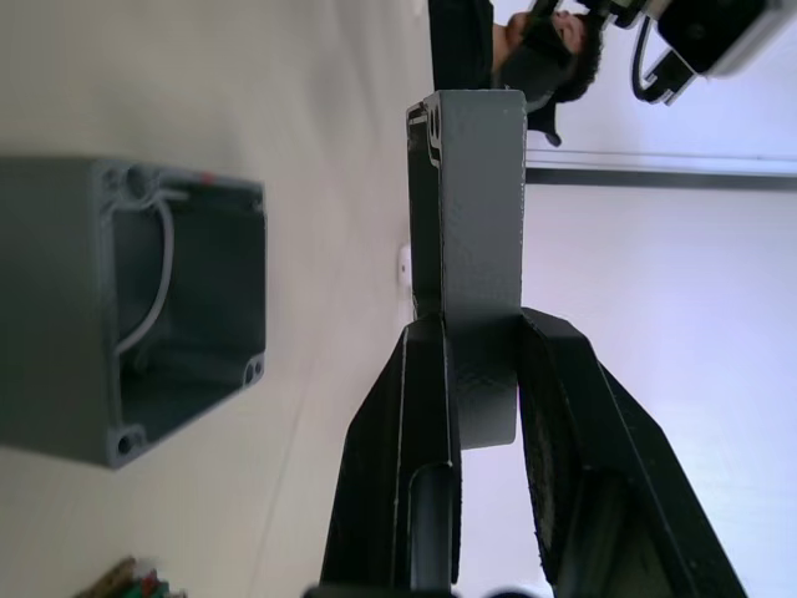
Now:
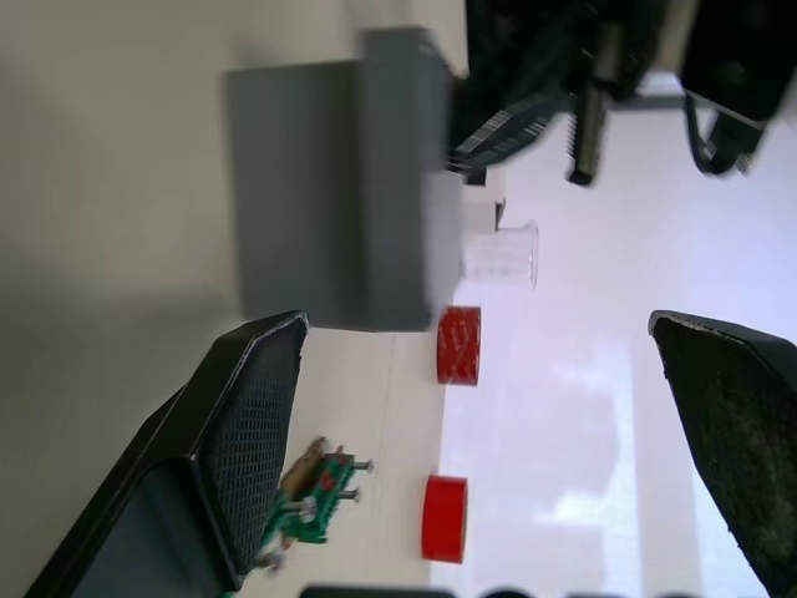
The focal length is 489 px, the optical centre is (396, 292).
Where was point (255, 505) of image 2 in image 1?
on the gripper
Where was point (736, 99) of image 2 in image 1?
moved
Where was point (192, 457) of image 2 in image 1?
on the gripper
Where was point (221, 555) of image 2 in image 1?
on the gripper
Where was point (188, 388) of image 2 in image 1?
on the gripper
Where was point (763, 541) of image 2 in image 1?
on the gripper
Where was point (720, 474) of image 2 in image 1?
on the gripper
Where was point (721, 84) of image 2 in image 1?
moved
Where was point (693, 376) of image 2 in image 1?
on the gripper
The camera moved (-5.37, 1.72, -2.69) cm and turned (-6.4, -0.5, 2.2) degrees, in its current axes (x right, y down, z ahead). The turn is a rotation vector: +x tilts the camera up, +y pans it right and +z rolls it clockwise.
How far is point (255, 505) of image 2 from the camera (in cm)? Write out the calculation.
Match in image 1: it moves with the camera, so can't triangulate
Depth by eye ≈ 7.3 cm
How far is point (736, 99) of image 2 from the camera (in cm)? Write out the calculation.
Match in image 1: it moved, so can't triangulate
Depth by eye ≈ 15.2 cm
